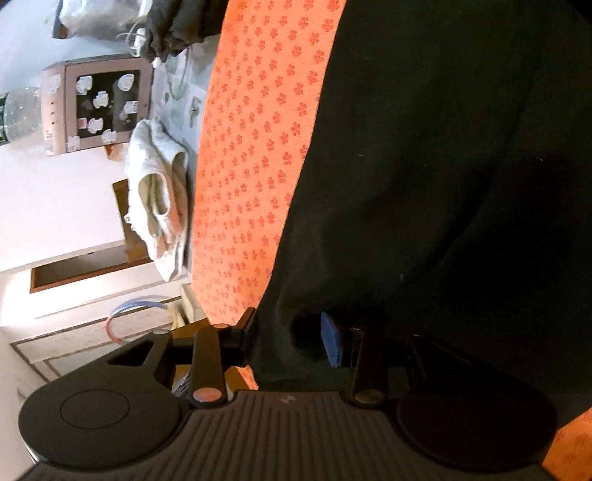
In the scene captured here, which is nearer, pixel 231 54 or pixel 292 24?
pixel 292 24

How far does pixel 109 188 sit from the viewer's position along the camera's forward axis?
951 millimetres

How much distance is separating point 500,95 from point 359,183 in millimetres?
91

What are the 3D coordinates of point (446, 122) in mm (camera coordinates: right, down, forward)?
(74, -60, 104)

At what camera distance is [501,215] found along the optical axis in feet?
0.295

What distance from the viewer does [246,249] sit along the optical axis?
32.0 centimetres

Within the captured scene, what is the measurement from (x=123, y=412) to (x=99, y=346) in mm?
3588

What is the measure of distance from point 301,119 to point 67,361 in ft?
12.521

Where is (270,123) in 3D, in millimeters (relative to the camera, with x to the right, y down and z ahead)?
(-18, -115, 232)

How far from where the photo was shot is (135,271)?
261.2cm

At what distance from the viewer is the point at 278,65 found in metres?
0.204

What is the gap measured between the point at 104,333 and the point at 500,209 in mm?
3428

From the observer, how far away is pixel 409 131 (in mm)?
120

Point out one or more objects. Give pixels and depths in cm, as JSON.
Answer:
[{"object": "pink-framed cabinet", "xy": [100, 104], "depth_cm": 56.2}, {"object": "garment", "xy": [462, 167], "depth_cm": 9.9}]

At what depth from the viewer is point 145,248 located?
694 mm

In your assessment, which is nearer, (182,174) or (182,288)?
(182,174)

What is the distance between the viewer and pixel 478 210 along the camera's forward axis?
9.8cm

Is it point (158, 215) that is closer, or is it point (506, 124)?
point (506, 124)
